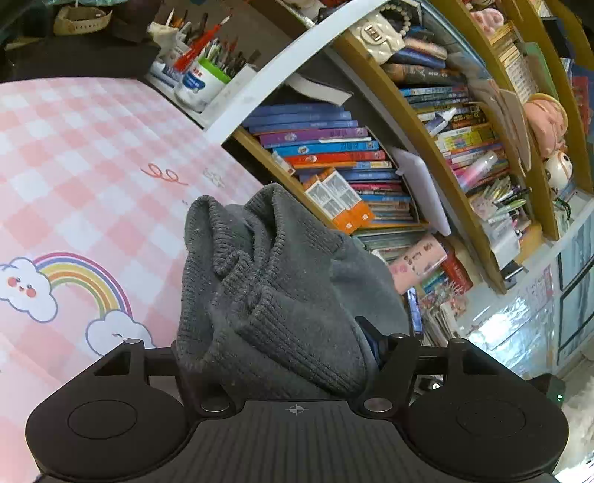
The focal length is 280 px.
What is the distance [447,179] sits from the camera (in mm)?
546

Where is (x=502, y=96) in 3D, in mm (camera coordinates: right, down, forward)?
(449, -351, 405)

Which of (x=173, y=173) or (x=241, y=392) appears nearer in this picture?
(x=241, y=392)

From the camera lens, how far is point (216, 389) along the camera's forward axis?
68 millimetres

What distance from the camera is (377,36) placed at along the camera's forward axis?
37.3cm

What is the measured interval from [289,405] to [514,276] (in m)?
0.958

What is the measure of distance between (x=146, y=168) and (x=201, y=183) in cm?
8.2

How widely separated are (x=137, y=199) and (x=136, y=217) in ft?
0.074

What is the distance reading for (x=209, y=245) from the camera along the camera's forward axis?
0.095m

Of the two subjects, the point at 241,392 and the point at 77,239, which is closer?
the point at 241,392

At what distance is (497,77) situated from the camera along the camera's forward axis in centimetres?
39.4

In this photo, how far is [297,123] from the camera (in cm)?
52.0

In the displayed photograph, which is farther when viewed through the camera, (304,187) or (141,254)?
(304,187)

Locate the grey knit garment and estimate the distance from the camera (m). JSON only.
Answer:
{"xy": [267, 297], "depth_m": 0.081}

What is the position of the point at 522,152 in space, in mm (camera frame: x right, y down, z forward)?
(547, -254, 474)

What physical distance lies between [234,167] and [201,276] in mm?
380

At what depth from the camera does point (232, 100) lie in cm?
41.8

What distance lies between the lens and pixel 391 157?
0.575 m
